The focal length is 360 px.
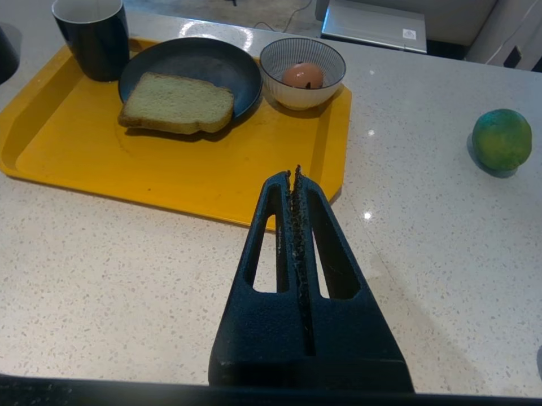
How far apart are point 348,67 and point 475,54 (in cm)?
168.5

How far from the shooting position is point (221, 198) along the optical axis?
1.370 feet

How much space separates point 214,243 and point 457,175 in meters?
0.318

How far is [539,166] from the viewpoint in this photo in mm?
491

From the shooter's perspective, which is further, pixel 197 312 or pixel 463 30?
pixel 463 30

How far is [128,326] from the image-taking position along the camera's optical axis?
33.0 cm

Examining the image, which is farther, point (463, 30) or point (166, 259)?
point (463, 30)

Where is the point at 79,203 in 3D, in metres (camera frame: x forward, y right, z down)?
(0.400, -0.219, 0.001)

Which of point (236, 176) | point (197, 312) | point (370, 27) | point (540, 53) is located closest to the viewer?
point (197, 312)

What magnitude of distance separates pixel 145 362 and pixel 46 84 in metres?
0.394

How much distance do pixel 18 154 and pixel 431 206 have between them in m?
0.509

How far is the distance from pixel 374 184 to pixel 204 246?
0.718 ft

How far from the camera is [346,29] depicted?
1.684 m

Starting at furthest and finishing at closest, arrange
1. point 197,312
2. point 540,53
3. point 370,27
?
1. point 370,27
2. point 540,53
3. point 197,312

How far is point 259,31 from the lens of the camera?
2.048ft

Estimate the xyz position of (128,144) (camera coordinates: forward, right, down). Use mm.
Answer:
(457, -185, -75)

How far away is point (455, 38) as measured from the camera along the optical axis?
6.344 feet

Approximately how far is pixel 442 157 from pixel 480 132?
0.170ft

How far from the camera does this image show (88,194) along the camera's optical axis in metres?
0.408

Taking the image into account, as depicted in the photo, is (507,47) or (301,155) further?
(507,47)

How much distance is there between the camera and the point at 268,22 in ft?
6.941

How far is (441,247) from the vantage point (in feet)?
1.334

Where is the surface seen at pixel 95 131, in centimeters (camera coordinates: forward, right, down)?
(46.6, -23.3, -9.4)
